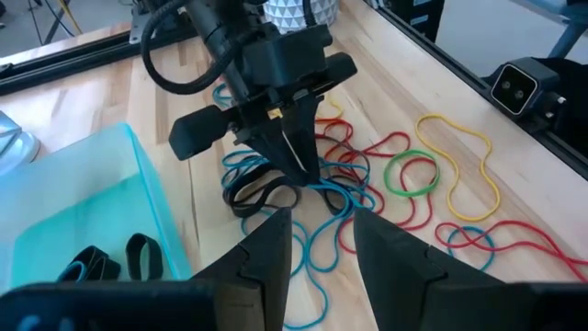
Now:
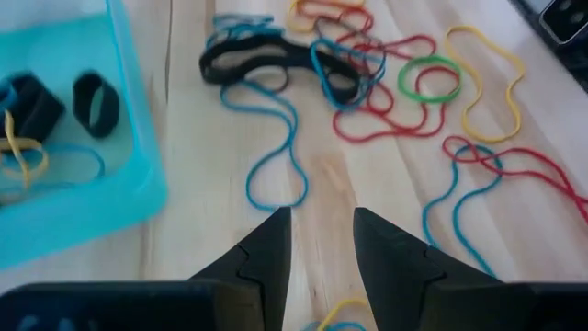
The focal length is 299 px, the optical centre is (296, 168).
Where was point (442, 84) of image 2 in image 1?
[423, 173]
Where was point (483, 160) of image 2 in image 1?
[475, 241]
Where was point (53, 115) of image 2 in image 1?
[114, 276]
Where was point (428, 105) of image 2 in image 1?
[415, 197]
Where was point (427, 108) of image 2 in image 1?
[414, 199]
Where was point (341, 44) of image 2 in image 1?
[329, 157]
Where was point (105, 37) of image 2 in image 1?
[141, 194]
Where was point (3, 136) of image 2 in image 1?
hidden
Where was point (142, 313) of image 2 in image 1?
on the gripper
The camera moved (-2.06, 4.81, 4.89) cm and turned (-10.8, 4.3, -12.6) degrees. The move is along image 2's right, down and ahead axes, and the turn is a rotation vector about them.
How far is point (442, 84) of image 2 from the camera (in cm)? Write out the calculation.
In image 1: (423, 173)
Lens distortion: small
Corrected for the turn = (423, 173) rotated by (10.8, -4.3, 12.6) degrees = (400, 142)
Disparity in y = 142 - 84 = 58 px
Pixels from centre = 142 - 168 = -26 px
Depth = (focal length * move down - pixels from centre * move ahead) / disparity = (299 * 4.81 - (-26) * 4.89) / 58 = (1438.19 - (-127.14)) / 58 = 1565.33 / 58 = 27.0 cm
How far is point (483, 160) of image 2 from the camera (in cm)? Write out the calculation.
In image 1: (475, 241)
Lens distortion: small
Corrected for the turn = (475, 241) rotated by (10.8, -4.3, 12.6) degrees = (427, 214)
Disparity in x = 427 - 483 = -56 px
Pixels from centre = 427 - 296 = 131 px
Depth = (focal length * move right - pixels from centre * move ahead) / disparity = (299 * (-2.06) - 131 * 4.89) / (-56) = (-615.94 - 640.59) / (-56) = -1256.53 / (-56) = 22.4 cm
